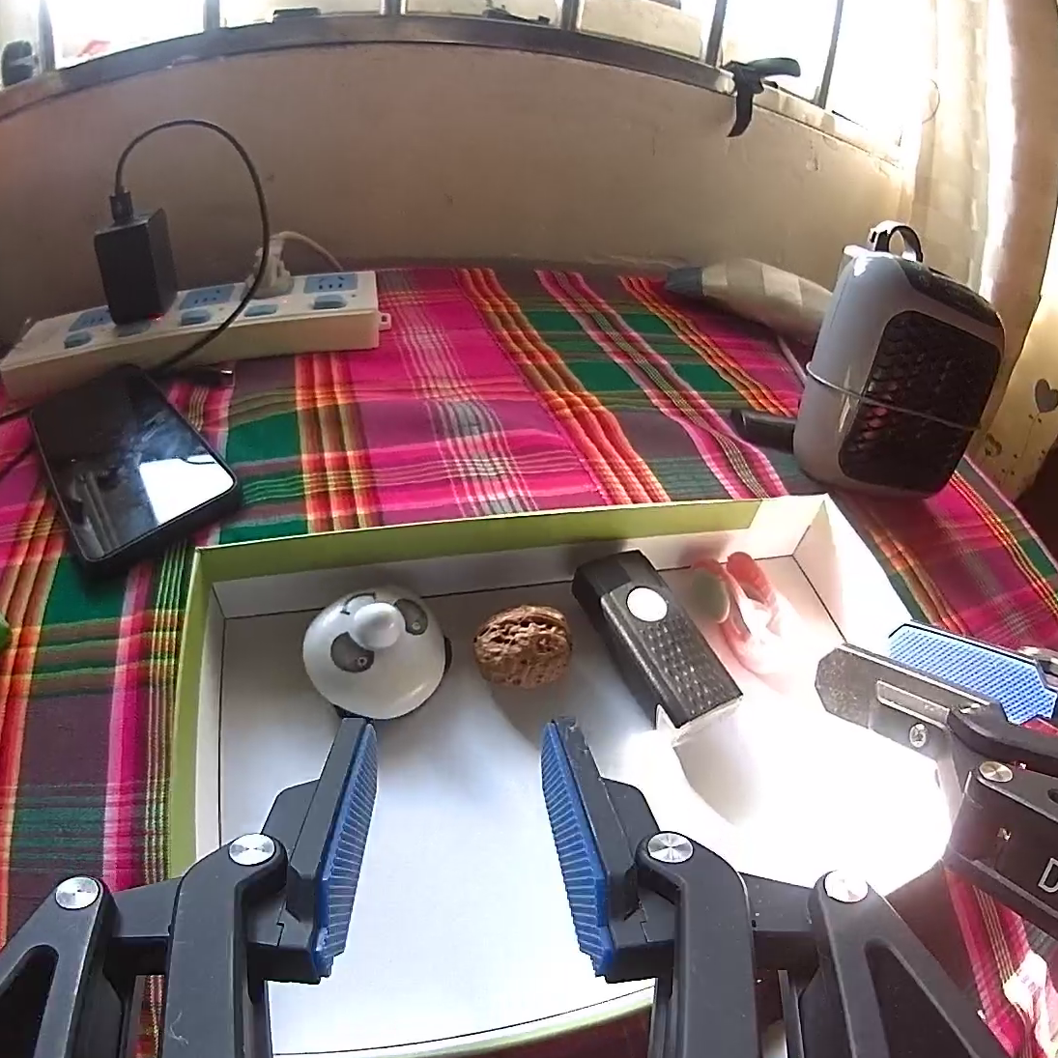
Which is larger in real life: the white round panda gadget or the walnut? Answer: white round panda gadget
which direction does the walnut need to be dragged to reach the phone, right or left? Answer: left
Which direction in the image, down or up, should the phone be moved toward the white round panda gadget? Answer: down
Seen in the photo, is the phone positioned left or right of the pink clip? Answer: left
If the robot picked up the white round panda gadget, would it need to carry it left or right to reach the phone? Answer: left
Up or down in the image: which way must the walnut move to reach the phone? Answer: up
